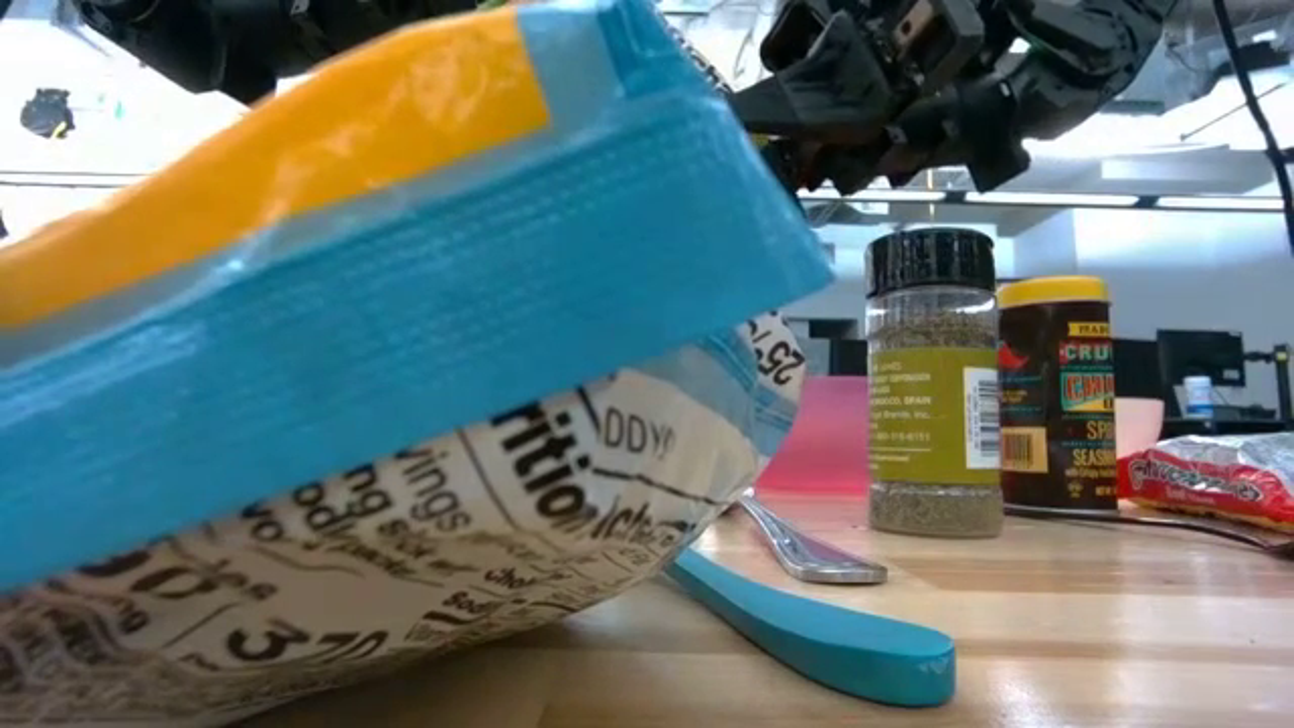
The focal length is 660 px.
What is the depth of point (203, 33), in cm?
36.7
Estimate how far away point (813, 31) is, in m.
0.365
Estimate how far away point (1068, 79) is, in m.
0.374
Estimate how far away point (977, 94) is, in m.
0.371
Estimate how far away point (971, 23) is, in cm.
27.3
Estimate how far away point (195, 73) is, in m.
0.383
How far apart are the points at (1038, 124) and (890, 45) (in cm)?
15.8
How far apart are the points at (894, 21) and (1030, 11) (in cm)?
11.4
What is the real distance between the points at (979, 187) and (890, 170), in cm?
8.6
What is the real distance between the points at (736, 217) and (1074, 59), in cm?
20.3
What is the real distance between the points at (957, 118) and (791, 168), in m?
0.093
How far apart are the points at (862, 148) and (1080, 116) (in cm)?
14.2
